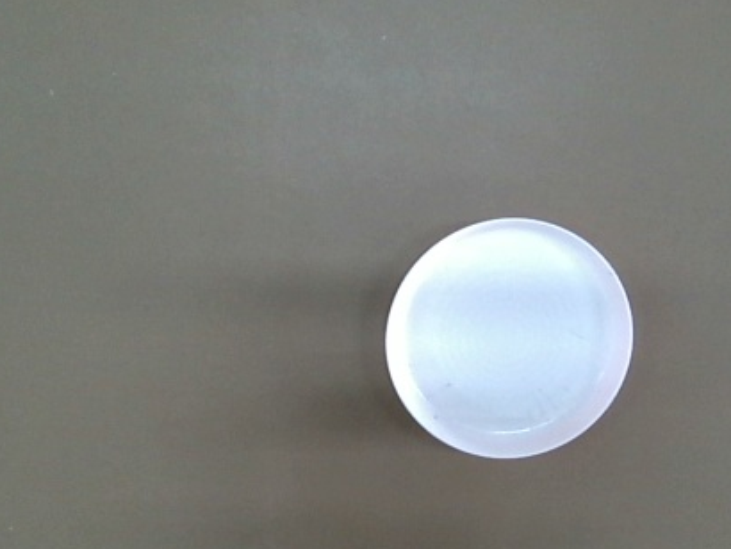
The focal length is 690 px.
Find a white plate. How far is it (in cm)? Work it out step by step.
Pixel: (509, 332)
Edge pixels: (386, 338), (632, 338)
Size in the image = 632 - 386 = 246 px
Physical size ≈ 18.5 cm
Distance from the camera = focal length × physical size / size in the image = 690 × 18.5 / 246 = 51.9 cm
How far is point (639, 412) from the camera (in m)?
0.547
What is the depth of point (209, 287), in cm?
52.2
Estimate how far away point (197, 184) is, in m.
0.506
